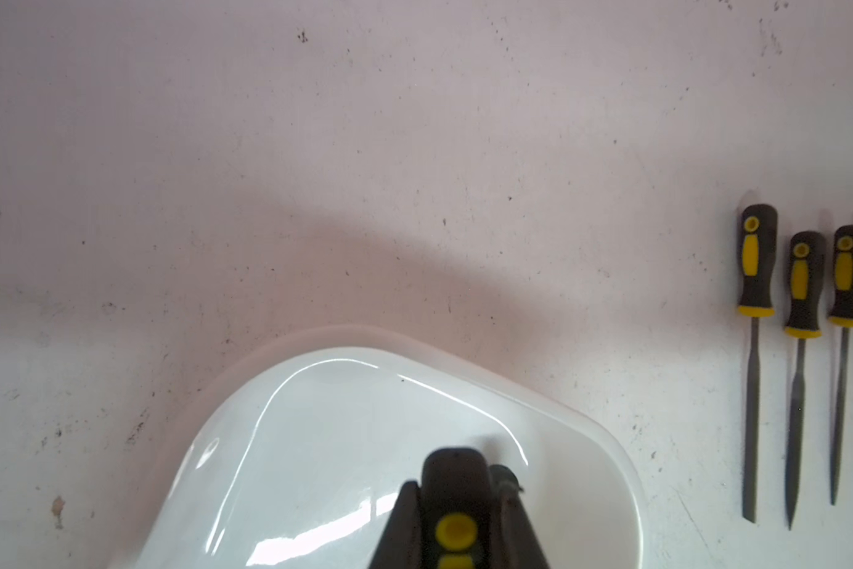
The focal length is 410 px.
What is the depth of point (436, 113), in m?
0.20
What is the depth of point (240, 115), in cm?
17.1
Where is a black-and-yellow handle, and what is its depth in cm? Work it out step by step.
Position in the image: (757, 221)
Endpoints: (754, 317), (758, 204)
Span in the image = sqrt((758 - 754)^2 + (317 - 204)^2) = 113 px
Physical span ≈ 6.2 cm
Depth = focal length * physical span / span in the image = 410 * 6.2 / 113 = 22.5 cm
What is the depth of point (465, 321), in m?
0.20
